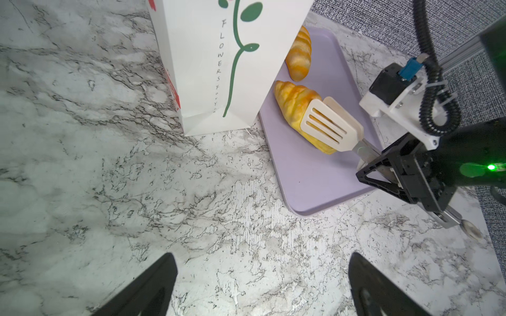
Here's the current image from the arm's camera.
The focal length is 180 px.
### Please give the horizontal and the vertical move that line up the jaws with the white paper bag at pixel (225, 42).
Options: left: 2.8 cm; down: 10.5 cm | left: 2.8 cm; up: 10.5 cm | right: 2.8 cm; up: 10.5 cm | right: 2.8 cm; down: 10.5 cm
left: 2.8 cm; up: 10.5 cm

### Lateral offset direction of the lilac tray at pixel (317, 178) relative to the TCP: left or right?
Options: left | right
right

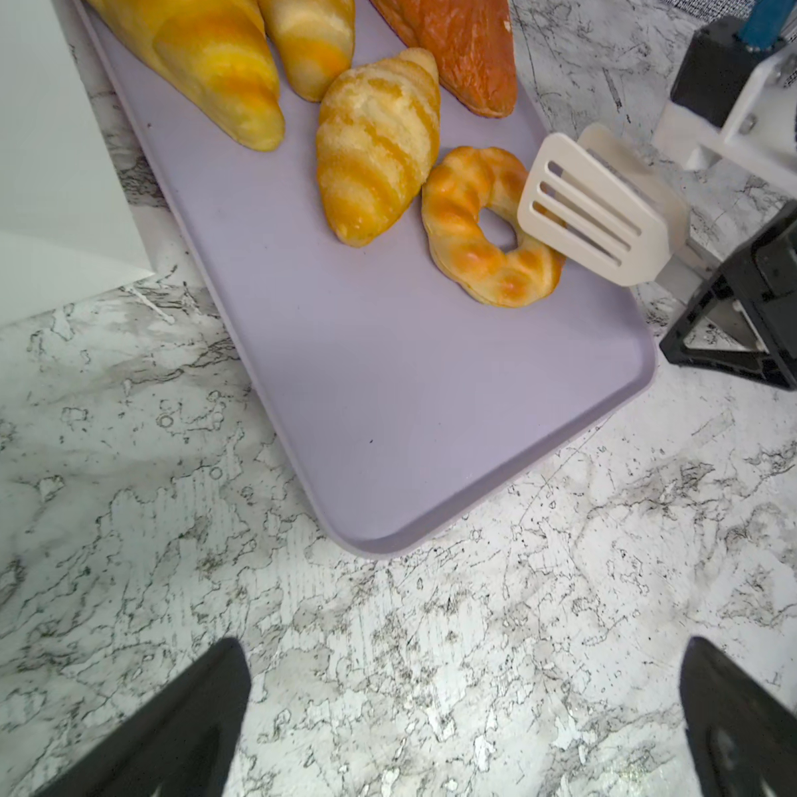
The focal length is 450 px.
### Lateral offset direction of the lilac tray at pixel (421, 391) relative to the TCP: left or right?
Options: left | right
left

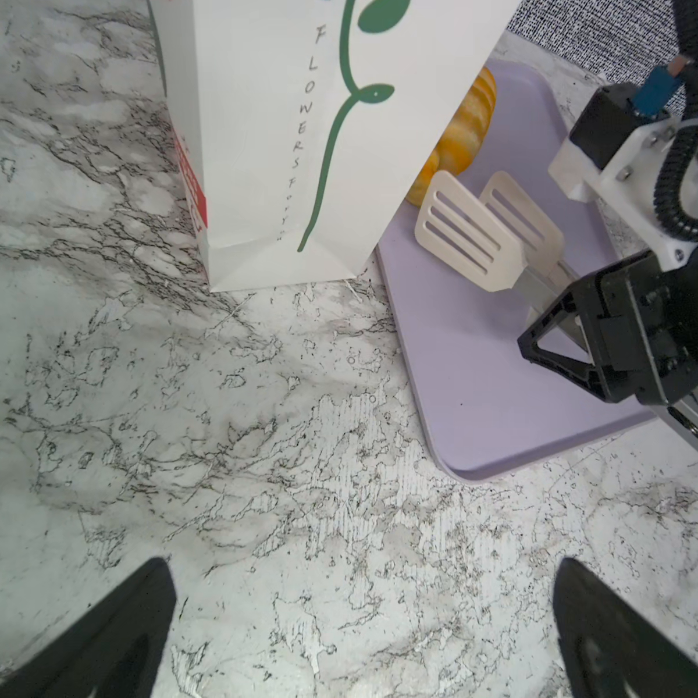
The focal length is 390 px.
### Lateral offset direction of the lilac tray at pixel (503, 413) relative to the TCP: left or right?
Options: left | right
right

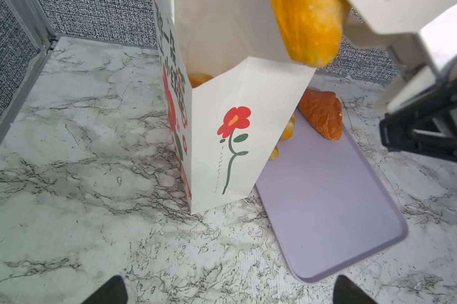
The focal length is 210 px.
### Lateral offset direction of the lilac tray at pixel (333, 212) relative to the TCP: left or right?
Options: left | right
right

